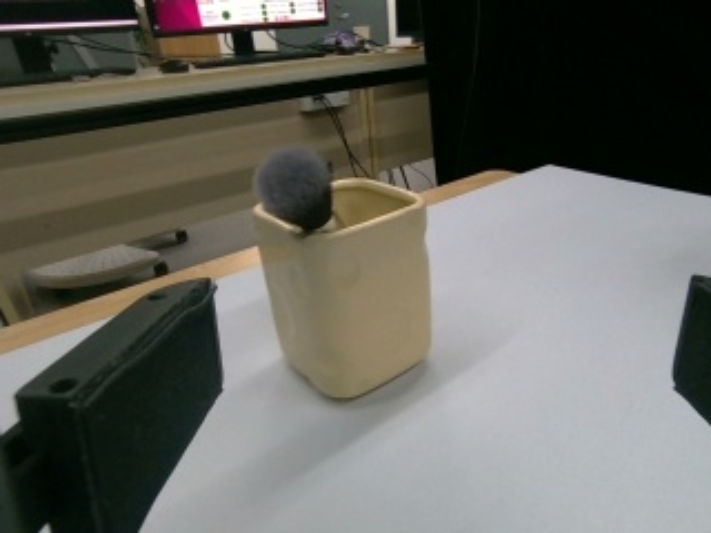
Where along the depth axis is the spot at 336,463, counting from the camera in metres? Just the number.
0.25

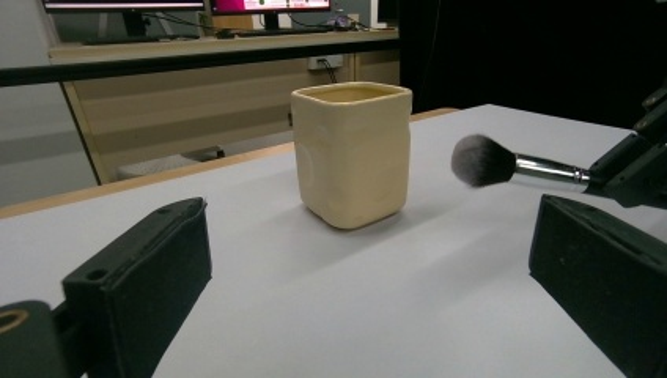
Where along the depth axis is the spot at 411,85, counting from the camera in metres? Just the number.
1.52

